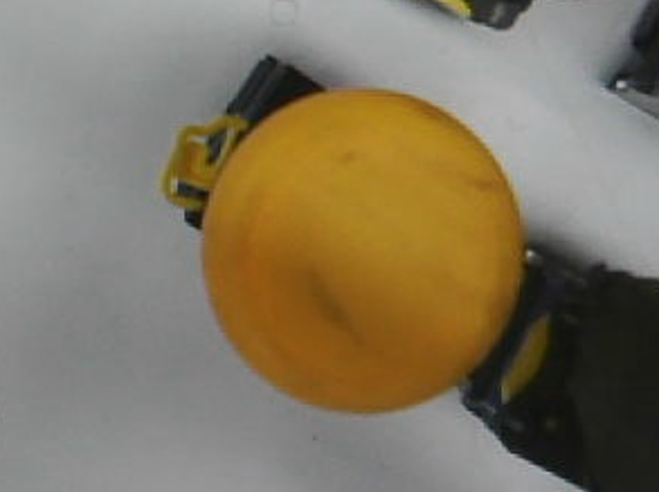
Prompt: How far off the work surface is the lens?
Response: It's 7.9 in up.

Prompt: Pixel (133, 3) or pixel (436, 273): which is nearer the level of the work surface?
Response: It's pixel (133, 3).

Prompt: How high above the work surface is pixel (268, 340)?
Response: Its height is 2.9 in.

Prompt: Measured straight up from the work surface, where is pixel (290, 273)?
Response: Its height is 3.0 in.

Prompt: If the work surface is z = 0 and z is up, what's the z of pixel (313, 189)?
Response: It's 3.0 in up.

